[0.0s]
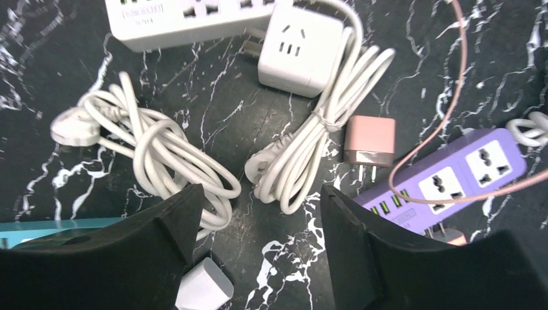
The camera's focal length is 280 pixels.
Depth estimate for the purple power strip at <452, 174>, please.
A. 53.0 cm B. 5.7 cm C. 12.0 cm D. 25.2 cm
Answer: D. 25.2 cm
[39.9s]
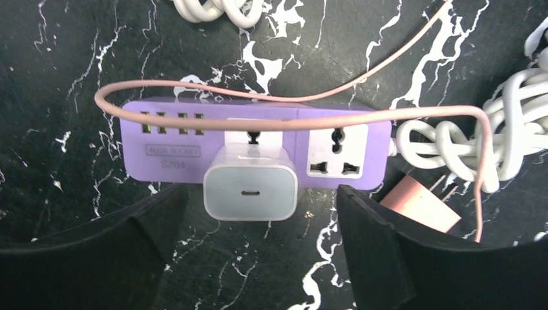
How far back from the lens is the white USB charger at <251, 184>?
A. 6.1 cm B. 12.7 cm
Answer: B. 12.7 cm
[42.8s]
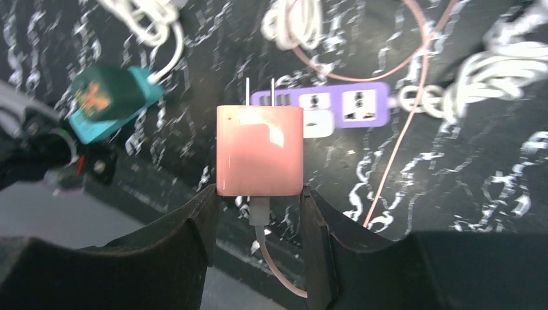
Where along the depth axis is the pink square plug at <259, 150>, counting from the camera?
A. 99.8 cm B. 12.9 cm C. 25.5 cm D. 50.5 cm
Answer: B. 12.9 cm
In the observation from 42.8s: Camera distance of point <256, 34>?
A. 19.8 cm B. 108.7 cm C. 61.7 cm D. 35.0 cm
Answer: D. 35.0 cm
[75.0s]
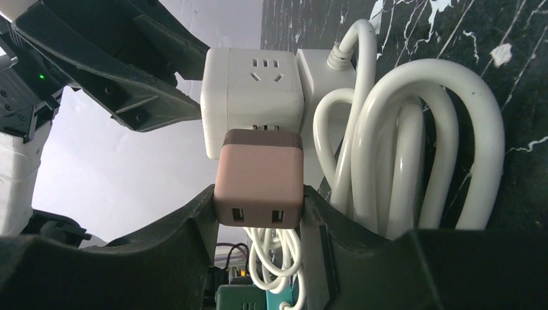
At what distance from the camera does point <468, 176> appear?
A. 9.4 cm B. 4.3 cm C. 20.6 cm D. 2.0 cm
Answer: A. 9.4 cm
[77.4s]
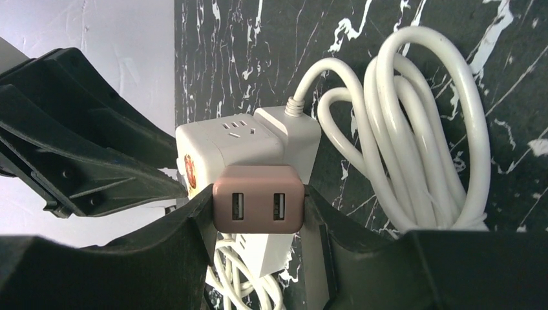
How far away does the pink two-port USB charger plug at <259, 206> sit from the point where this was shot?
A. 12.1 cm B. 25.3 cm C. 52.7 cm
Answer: A. 12.1 cm
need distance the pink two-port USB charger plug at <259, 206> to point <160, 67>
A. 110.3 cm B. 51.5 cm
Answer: B. 51.5 cm
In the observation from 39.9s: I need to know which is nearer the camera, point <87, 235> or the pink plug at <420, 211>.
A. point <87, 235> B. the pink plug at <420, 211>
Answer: A. point <87, 235>
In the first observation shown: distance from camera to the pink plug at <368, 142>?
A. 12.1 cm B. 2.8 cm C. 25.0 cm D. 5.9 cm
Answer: C. 25.0 cm
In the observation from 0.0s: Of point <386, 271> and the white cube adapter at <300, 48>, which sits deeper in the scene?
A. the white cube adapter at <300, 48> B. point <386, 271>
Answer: A. the white cube adapter at <300, 48>
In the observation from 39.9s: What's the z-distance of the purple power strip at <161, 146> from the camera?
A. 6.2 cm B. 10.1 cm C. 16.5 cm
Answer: C. 16.5 cm
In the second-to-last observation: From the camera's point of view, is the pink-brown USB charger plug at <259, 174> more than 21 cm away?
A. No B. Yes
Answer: A. No
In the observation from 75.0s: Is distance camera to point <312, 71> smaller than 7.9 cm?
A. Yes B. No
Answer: B. No
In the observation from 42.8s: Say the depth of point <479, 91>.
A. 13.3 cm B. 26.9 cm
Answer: B. 26.9 cm
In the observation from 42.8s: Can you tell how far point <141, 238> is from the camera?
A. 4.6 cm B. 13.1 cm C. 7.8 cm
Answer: C. 7.8 cm
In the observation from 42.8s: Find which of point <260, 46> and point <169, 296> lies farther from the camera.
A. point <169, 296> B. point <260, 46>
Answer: B. point <260, 46>
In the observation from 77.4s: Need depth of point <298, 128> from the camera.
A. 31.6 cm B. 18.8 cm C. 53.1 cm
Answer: B. 18.8 cm
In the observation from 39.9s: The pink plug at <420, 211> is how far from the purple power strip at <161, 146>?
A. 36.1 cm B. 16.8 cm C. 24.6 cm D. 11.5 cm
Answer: B. 16.8 cm
